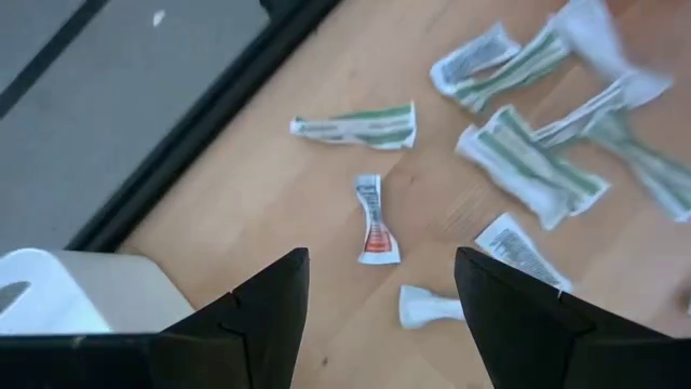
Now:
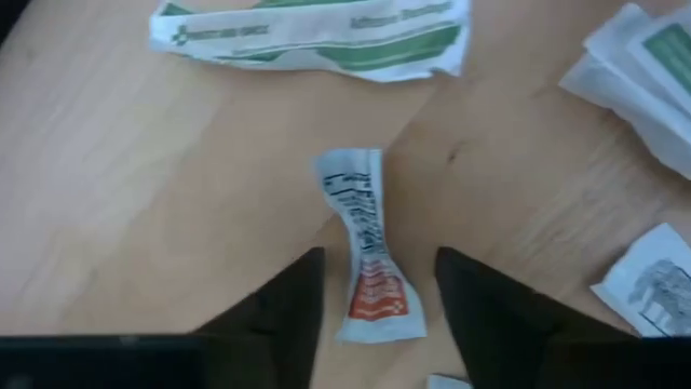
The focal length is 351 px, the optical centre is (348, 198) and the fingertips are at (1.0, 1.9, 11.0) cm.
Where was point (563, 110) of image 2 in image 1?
[458, 163]
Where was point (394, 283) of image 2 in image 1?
[386, 236]
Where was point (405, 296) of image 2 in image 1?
[390, 242]
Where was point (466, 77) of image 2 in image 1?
[416, 148]
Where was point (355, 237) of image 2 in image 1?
[368, 213]
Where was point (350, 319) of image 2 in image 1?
[365, 252]
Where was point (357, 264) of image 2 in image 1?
[369, 225]
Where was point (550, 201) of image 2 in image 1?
[455, 201]
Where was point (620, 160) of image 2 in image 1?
[483, 185]
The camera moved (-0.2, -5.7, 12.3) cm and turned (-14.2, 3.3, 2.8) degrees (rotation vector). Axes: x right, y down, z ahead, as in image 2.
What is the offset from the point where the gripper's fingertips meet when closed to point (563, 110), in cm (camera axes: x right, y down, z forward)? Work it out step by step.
In image 1: (458, 163)
Lens distortion: small
With the camera's turn undone = (458, 163) rotated by (14.2, -3.3, -2.8) degrees = (438, 67)
Shift in x = 438 - 563 = -125 px
Pixels from centre = 438 - 348 = 90 px
Depth = (focal length * move right - pixels from centre * move ahead) / shift = (351 * (-0.2) - 90 * 12.3) / (-125) = (-70.2 - 1107) / (-125) = -1177.2 / (-125) = 9.4 cm
Right of the camera = (x - centre x) * depth / focal length = (563 - 348) * 9.4 / 351 = 5.8 cm
Down from the camera = (y - centre y) * depth / focal length = (110 - 198) * 9.4 / 351 = -2.4 cm
Offset = (right, down, depth) - fingertips = (5.8, -2.4, 9.4) - (1.0, 1.9, 11.0) = (4.8, -4.3, -1.6) cm
Between the fingers? no
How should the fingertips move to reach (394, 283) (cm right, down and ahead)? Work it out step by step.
In image 1: (386, 236)
Lens distortion: small
With the camera's turn undone = (386, 236) rotated by (14.2, -3.3, -2.8) degrees = (365, 147)
Shift in y = 147 - 283 = -136 px
Pixels from centre = 147 - 198 = -51 px
Depth = (focal length * move down - pixels from centre * move ahead) / shift = (351 * (-5.7) - (-51) * 12.3) / (-136) = (-2000.7 - (-627.3)) / (-136) = -1373.4 / (-136) = 10.1 cm
Right of the camera = (x - centre x) * depth / focal length = (394 - 348) * 10.1 / 351 = 1.3 cm
Down from the camera = (y - centre y) * depth / focal length = (283 - 198) * 10.1 / 351 = 2.4 cm
Offset = (right, down, depth) - fingertips = (1.3, 2.4, 10.1) - (1.0, 1.9, 11.0) = (0.3, 0.5, -0.9) cm
Between the fingers? yes
